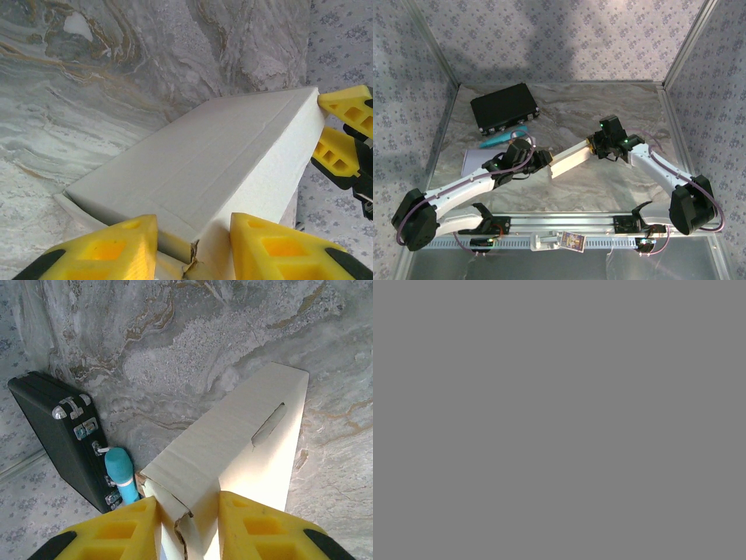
Prompt: How far in front of the tool tip does the box near (204, 158) sit along the approach axis, ignoring sideways offset? Tell me briefly.
Response: About 5.7 centimeters.

